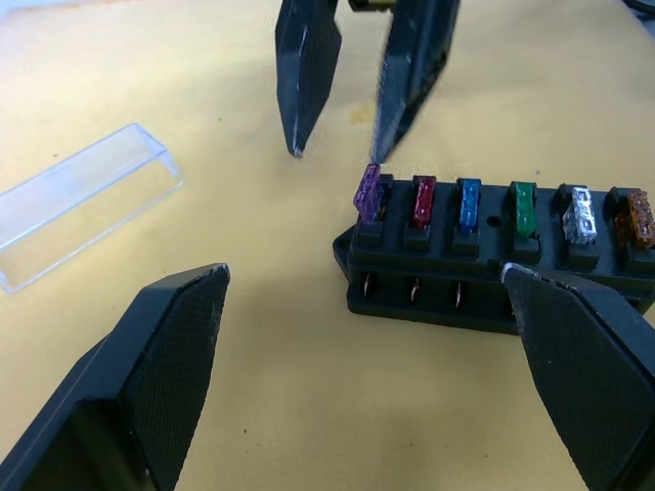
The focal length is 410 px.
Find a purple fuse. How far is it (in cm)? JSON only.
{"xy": [367, 195], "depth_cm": 13.5}
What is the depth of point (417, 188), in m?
0.14
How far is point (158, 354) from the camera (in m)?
0.07
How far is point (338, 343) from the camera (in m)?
0.14
